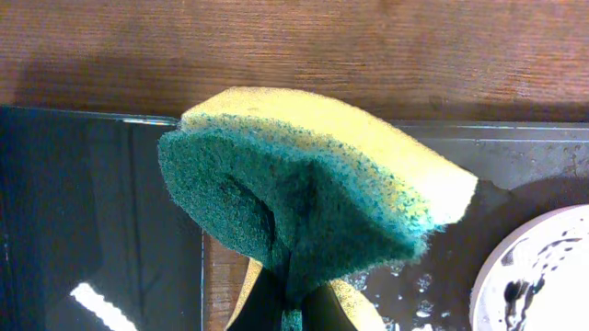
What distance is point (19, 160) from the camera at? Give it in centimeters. 25
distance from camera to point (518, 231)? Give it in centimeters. 25
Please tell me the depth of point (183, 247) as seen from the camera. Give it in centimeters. 26
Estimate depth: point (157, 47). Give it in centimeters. 23
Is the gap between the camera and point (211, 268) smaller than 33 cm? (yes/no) yes
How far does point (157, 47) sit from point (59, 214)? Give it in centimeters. 17
